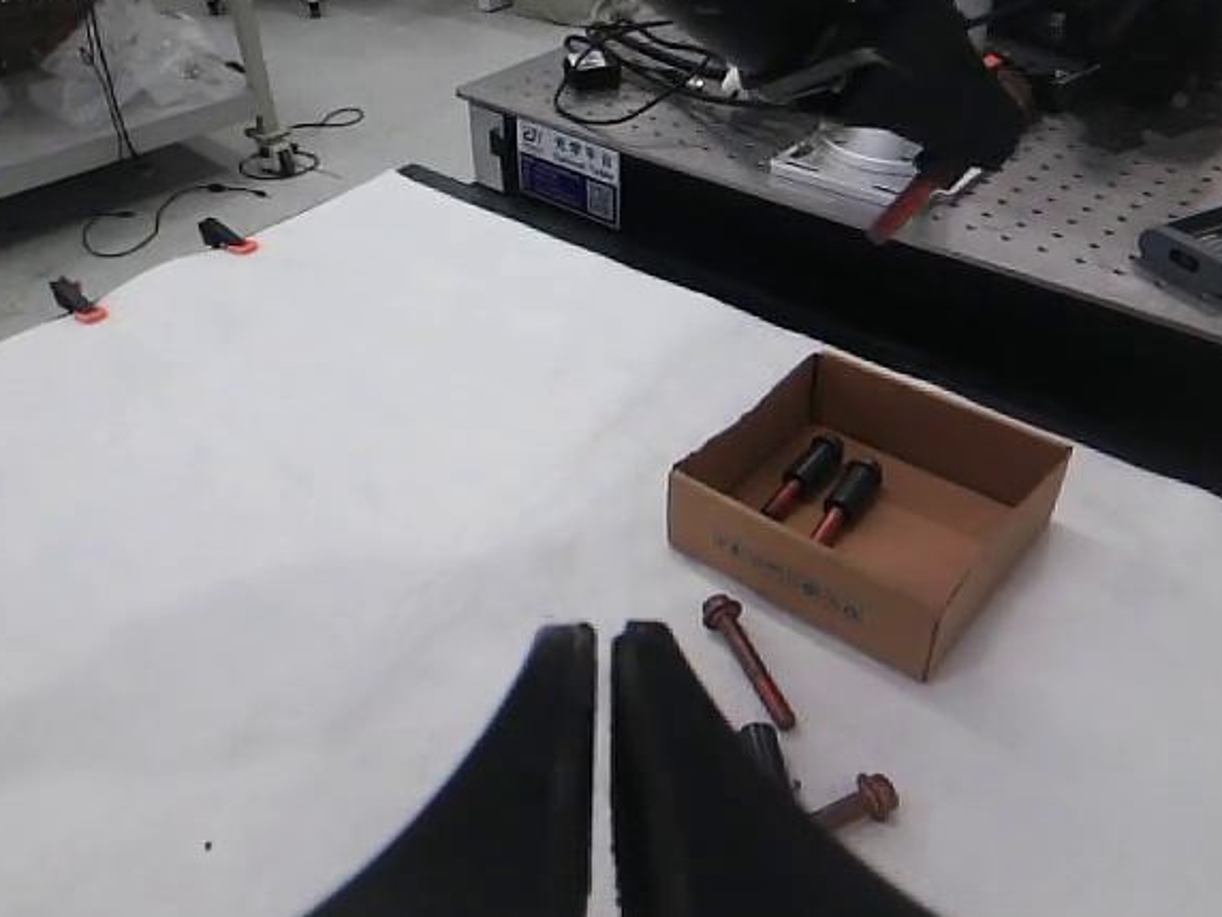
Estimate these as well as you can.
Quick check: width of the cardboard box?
15.2cm
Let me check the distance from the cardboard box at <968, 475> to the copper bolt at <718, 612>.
17.2cm
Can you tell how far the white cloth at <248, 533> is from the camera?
56.9cm
